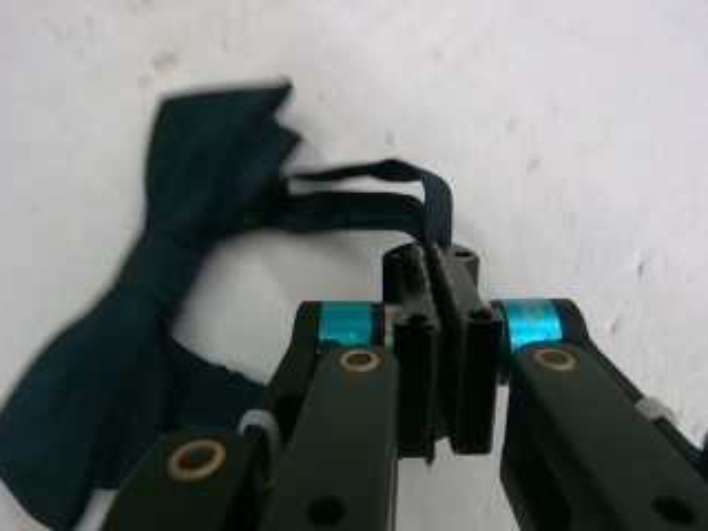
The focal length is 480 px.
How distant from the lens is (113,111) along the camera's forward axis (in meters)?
0.162

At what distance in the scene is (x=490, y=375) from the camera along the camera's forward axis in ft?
0.261

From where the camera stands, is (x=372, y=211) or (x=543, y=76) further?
(x=543, y=76)

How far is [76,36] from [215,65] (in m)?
0.054

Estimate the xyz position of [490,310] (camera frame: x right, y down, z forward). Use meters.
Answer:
(0.023, 0.008, 0.080)

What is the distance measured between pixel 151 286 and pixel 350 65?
0.096 metres

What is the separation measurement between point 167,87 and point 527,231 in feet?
0.413

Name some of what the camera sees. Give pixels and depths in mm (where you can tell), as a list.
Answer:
- bow tie [144, 332]
- neck strap [372, 200]: 130 mm

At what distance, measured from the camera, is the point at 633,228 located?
0.443 ft

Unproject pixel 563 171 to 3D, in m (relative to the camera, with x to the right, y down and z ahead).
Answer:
(0.063, -0.028, 0.142)

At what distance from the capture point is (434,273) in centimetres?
10.1

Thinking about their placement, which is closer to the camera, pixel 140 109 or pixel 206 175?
pixel 206 175

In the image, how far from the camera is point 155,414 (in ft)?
0.352

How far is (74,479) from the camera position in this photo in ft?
0.327

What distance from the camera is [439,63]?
6.22 inches

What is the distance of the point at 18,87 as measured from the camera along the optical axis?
169mm

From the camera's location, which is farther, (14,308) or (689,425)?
(14,308)

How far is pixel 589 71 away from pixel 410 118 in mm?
61
